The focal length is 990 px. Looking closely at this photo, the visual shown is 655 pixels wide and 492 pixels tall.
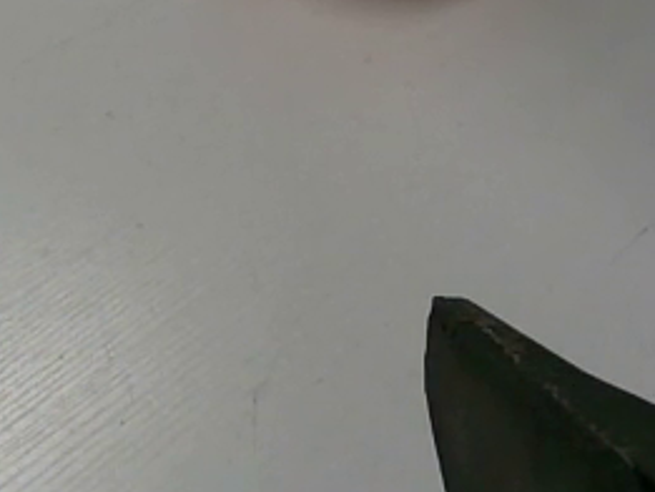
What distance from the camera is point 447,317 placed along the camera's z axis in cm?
14.4

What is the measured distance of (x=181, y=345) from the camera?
392 mm

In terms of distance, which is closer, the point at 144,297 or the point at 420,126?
the point at 144,297

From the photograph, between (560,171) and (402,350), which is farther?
(560,171)

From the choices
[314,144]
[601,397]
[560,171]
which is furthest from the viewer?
[560,171]

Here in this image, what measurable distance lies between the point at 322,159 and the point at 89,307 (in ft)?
0.415

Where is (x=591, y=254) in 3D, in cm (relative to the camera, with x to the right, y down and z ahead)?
(11.7, 0.3, 46.7)

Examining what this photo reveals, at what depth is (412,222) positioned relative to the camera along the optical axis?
0.446m

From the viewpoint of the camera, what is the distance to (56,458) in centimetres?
36.0

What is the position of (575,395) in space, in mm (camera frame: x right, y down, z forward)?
(25, 15, 107)

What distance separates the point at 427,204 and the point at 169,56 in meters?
0.135

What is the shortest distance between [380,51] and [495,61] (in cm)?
6.0

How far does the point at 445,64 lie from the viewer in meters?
0.487

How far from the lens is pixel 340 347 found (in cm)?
41.2

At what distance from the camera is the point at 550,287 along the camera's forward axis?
1.489 ft

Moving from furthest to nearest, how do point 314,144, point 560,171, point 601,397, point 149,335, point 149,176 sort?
point 560,171
point 314,144
point 149,176
point 149,335
point 601,397

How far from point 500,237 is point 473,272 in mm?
24

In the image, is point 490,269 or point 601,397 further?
point 490,269

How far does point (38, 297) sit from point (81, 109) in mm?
89

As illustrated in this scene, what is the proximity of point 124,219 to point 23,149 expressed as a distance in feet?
0.173

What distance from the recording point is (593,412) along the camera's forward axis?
10.2cm

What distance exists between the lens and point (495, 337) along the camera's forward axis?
0.124m

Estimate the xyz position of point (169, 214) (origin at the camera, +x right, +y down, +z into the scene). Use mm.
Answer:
(-67, -13, 412)
